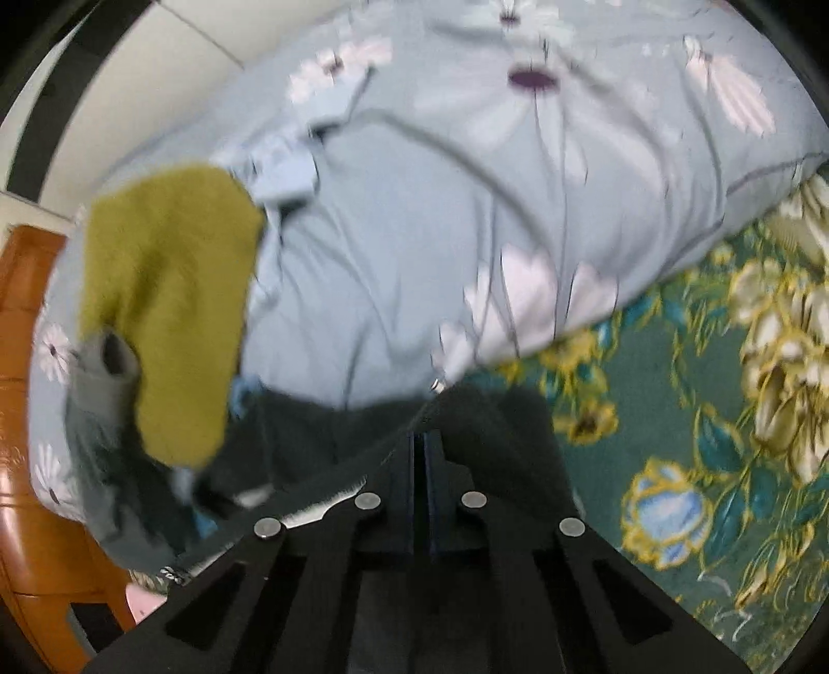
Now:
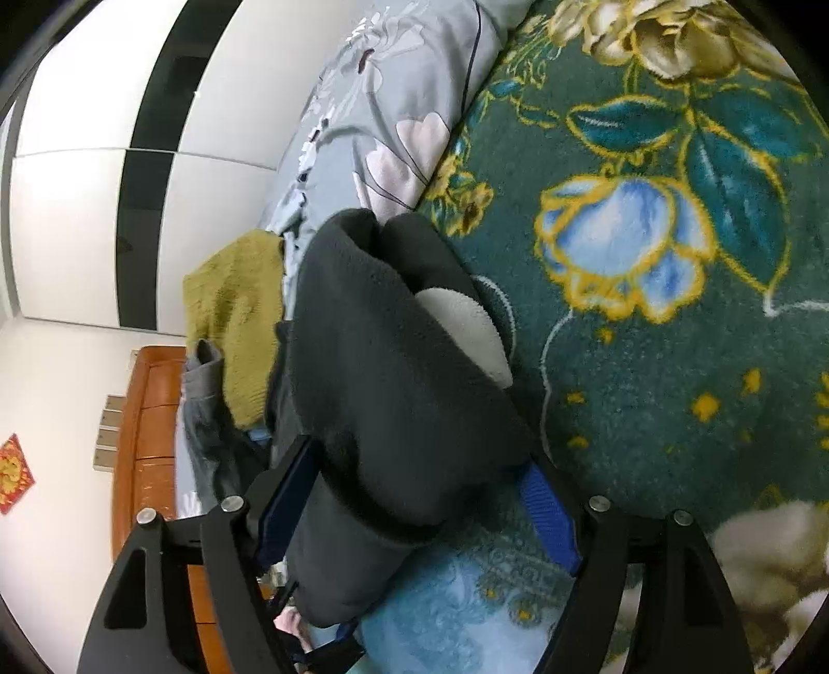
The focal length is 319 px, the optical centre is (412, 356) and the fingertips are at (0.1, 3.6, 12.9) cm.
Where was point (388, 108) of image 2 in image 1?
[579, 231]
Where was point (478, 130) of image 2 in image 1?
[631, 338]
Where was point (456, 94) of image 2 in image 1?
[644, 282]
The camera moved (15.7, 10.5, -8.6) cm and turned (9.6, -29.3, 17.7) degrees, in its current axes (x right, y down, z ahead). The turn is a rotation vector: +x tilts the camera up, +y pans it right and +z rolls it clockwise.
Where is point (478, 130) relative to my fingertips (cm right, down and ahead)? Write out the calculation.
Same point in image 1: (631, 338)
Lens distortion: too large to triangulate
Estimated depth ≈ 17.1 cm
Right of the camera ≈ 4.4 cm
Down from the camera ≈ -15.1 cm
From the fingertips = (right, down, depth) - fingertips = (4.4, -15.1, 17.1) - (0.1, 3.6, 12.9) = (4.3, -18.7, 4.2) cm
Would closing now pinch that exact spot? no
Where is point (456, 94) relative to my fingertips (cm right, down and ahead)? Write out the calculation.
Same point in image 1: (644, 282)
Lens distortion: too large to triangulate
Estimated depth ≈ 16.6 cm
Right of the camera ≈ 3.1 cm
Down from the camera ≈ -18.4 cm
From the fingertips = (right, down, depth) - fingertips = (3.1, -18.4, 16.6) - (0.1, 3.6, 12.9) = (3.0, -22.0, 3.7) cm
Would closing now pinch that exact spot? no
